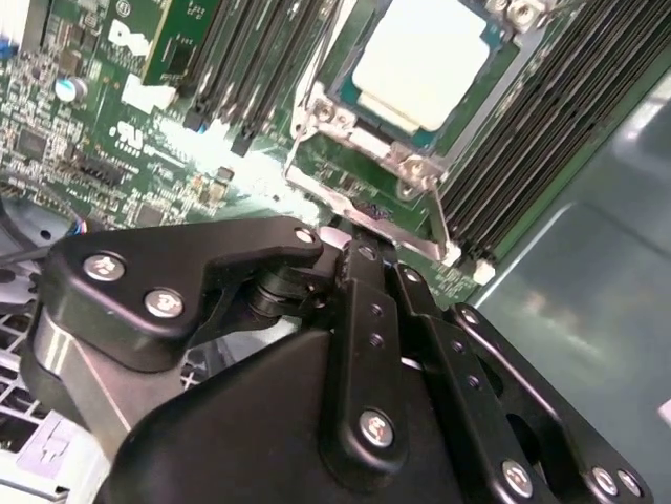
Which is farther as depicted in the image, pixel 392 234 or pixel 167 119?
pixel 167 119

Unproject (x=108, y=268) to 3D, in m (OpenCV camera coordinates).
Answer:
(-0.038, 0.003, 0.069)

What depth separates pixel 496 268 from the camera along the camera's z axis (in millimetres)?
212

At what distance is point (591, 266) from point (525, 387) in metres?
0.089

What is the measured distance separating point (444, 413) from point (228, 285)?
5.3 cm

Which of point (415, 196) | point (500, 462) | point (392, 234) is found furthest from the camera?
point (415, 196)

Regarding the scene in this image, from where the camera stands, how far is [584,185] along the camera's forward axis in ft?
0.609

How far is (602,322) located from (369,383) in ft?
0.387

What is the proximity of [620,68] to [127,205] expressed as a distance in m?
0.224

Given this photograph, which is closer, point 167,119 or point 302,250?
point 302,250

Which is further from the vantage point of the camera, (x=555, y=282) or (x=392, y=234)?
(x=555, y=282)

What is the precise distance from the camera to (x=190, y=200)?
19.7cm

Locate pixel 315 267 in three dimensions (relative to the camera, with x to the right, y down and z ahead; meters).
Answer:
(-0.005, 0.005, 0.112)

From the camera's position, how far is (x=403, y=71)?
163 millimetres

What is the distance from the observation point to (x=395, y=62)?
16.1 centimetres

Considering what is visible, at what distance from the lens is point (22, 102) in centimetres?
17.7

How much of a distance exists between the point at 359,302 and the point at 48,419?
0.177 meters

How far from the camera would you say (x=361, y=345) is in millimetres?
79

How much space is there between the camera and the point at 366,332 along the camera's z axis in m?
0.083

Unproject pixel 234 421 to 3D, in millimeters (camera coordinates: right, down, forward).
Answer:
(-14, 25, 60)

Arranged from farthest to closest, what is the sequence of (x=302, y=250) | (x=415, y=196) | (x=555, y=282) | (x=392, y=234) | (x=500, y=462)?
1. (x=415, y=196)
2. (x=555, y=282)
3. (x=392, y=234)
4. (x=302, y=250)
5. (x=500, y=462)

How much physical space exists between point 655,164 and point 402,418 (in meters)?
0.157

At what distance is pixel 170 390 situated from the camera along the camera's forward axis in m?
0.068
